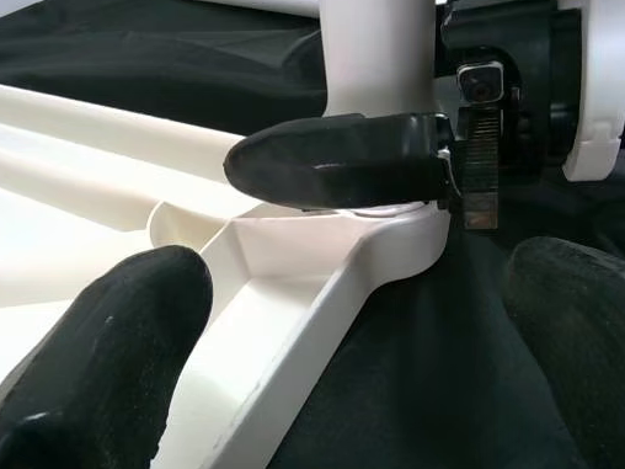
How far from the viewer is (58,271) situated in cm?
18.3

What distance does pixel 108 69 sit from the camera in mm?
327

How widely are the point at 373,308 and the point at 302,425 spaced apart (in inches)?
1.90

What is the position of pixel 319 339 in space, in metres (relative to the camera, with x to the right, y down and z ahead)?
(0.002, 0.030, 0.144)

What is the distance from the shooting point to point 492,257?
18.5 centimetres

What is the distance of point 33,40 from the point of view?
410 millimetres

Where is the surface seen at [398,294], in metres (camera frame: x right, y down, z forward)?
(0.030, 0.021, 0.178)

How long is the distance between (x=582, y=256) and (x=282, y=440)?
0.10 m

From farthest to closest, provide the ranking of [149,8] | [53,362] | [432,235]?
[149,8] > [432,235] > [53,362]

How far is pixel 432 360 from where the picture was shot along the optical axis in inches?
6.27

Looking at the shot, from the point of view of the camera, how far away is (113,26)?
406 mm

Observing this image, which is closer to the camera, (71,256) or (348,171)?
(348,171)

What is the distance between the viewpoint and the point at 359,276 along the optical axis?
0.518 feet

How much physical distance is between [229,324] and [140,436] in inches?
3.83

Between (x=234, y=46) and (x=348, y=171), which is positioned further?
(x=234, y=46)

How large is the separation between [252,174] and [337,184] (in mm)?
27

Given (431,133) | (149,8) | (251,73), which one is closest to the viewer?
(431,133)

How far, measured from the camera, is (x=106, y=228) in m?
0.21

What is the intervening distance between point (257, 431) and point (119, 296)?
68 mm

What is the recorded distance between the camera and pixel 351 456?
0.457 feet

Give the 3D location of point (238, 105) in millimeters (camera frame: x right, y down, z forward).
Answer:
(-41, -72, 279)

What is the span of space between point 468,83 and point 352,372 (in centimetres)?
9.2

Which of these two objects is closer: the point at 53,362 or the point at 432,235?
the point at 53,362
